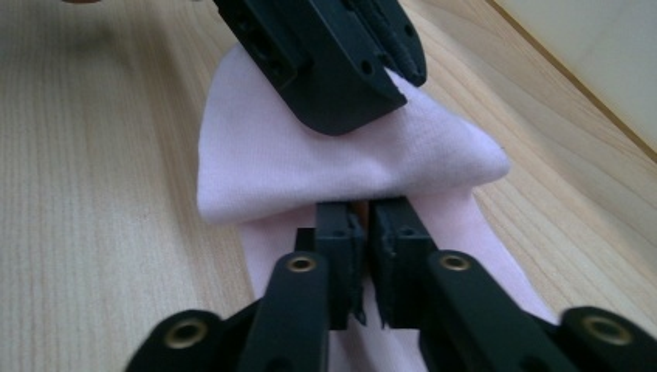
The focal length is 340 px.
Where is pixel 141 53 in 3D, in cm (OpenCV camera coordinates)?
(-8.8, -6.4, 15.9)

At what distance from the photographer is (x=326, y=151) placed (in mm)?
77

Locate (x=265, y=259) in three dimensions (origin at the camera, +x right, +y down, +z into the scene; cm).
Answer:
(-1.8, 2.1, 9.8)

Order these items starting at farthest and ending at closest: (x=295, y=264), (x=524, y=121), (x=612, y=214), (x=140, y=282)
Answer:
(x=524, y=121) > (x=612, y=214) > (x=140, y=282) > (x=295, y=264)

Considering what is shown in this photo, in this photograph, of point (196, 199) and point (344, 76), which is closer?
point (344, 76)

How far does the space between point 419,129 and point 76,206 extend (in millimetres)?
117

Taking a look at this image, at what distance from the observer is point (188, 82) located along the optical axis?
0.493 feet

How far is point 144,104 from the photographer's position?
0.142 m

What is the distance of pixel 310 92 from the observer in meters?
0.067

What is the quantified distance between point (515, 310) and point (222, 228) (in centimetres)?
9.1

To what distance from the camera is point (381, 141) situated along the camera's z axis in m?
0.075

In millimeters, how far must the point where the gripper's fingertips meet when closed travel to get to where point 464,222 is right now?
34

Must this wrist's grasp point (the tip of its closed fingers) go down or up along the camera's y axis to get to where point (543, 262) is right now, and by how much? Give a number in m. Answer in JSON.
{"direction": "down", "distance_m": 0.018}

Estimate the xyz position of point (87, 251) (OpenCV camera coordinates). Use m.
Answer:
(-0.078, 0.021, 0.108)

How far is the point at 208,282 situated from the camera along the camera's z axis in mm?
105

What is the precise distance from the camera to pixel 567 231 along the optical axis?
120mm

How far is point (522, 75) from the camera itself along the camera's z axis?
0.535 feet

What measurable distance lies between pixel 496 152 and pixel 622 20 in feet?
0.366

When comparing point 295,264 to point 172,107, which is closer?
point 295,264

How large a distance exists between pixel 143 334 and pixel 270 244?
0.148ft

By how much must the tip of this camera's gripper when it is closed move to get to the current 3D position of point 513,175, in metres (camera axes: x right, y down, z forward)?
(0.065, -0.013, 0.020)

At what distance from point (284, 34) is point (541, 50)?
6.47 inches

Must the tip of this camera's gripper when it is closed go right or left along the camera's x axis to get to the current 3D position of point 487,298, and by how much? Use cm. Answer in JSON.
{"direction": "right", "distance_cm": 1.7}

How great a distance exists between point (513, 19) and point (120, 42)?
0.204 metres

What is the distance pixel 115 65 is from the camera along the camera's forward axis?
0.154 meters

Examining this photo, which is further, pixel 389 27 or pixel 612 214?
pixel 612 214

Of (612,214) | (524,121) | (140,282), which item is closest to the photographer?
(140,282)
